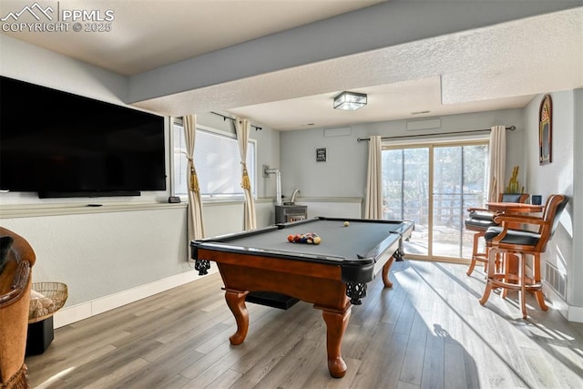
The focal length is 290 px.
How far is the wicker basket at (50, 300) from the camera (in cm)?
212.0
